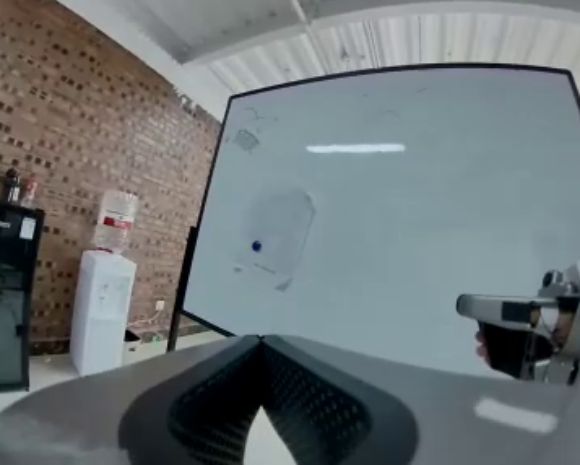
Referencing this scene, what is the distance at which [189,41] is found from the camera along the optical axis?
1666 mm

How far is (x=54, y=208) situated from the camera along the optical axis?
117.0 cm

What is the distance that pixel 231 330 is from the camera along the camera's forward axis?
0.724 meters

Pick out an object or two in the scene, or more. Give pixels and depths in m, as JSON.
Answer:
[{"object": "paper", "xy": [277, 236], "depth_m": 0.699}]

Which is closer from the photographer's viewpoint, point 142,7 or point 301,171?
point 301,171

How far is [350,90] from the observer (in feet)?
2.124

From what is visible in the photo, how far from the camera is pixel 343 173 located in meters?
0.637

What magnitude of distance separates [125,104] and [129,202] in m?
0.803

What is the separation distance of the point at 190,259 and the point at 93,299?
0.956 m

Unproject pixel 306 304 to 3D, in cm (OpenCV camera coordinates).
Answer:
(4.4, 18.9, 64.0)

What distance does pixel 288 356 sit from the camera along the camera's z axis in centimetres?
8.9

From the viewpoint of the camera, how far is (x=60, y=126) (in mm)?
1100

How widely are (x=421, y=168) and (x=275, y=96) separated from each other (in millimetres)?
516

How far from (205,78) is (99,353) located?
2498 millimetres

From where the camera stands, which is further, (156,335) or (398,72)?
(156,335)

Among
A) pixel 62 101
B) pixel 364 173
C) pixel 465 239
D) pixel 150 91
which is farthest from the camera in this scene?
pixel 150 91

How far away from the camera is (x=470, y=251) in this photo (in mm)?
495

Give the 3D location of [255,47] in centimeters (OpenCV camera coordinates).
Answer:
(-24.2, -154.4, 171.2)
